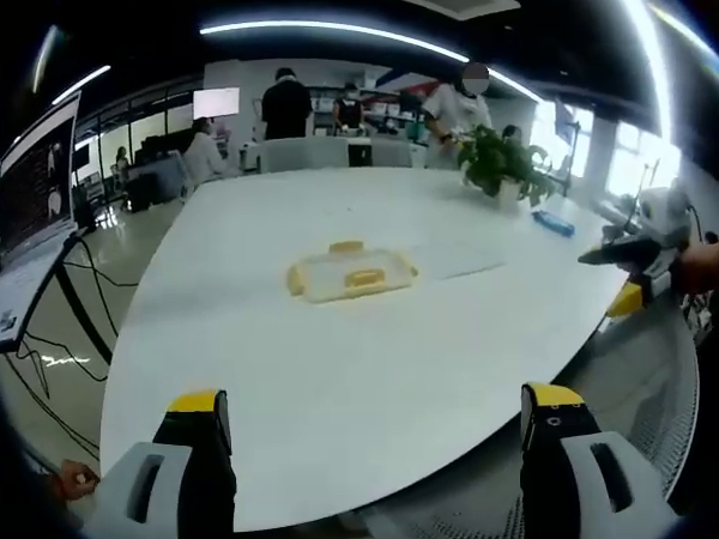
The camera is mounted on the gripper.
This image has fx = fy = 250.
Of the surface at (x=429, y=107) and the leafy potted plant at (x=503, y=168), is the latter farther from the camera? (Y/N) N.
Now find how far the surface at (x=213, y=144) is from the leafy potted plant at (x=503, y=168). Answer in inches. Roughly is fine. About 90 in.
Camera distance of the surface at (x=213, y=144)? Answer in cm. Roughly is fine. About 183 cm.
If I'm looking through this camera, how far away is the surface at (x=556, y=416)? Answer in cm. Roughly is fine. About 6 cm.
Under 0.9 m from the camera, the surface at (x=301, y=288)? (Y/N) Y.
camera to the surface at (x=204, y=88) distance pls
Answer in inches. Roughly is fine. About 116 in.
